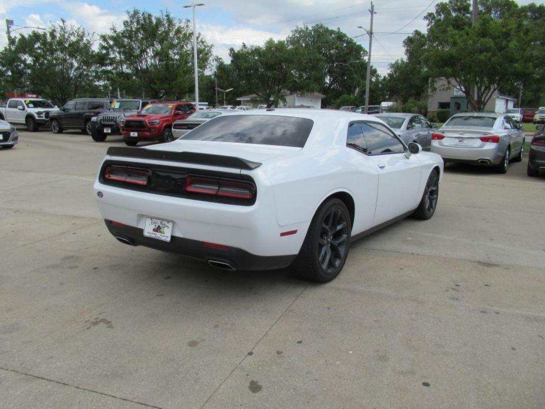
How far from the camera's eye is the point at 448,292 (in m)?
3.97

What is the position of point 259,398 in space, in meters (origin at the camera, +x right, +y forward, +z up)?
(-0.07, 2.57, -1.06)

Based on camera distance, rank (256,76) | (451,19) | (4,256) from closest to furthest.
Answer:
(4,256)
(451,19)
(256,76)

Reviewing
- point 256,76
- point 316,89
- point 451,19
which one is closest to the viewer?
point 451,19

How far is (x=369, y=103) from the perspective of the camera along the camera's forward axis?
260ft

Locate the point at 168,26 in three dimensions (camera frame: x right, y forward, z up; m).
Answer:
(-6.80, 30.56, 11.65)

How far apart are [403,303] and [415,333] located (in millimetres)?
510

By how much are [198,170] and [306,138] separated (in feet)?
3.82

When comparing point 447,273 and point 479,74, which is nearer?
point 447,273

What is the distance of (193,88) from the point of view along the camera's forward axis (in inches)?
1303

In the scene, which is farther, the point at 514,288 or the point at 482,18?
the point at 482,18

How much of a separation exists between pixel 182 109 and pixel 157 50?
13.5 m

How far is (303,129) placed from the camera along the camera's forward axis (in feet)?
14.2

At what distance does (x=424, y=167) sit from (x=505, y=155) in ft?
21.8

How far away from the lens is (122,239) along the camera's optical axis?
412 centimetres

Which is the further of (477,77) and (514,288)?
(477,77)

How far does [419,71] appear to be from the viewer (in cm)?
5308

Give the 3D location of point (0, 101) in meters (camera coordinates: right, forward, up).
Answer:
(-23.99, 41.66, 9.11)

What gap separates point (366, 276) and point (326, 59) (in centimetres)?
7807

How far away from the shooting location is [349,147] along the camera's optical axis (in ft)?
14.6

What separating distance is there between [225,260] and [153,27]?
2953cm

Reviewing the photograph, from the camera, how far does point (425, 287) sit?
409 cm

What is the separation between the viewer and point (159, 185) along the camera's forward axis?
3718 millimetres
